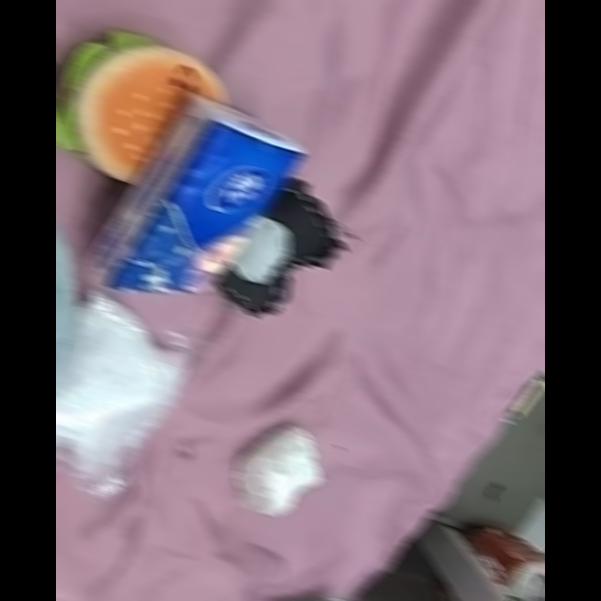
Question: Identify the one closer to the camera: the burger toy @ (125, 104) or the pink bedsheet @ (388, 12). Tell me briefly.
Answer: Pretty sure it's the burger toy.

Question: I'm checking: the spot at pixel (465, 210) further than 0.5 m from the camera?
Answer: no

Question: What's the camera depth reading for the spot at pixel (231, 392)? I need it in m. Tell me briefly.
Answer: The spot at pixel (231, 392) sits about 0.306 m away.

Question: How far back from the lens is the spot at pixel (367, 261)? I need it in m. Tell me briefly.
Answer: Looks like 0.327 m.

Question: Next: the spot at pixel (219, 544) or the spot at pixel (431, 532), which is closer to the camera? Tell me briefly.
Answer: The spot at pixel (219, 544), I think.

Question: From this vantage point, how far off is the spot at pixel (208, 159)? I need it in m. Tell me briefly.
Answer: It's about 0.189 m away.

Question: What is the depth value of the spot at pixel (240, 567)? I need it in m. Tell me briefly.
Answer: About 0.367 m.

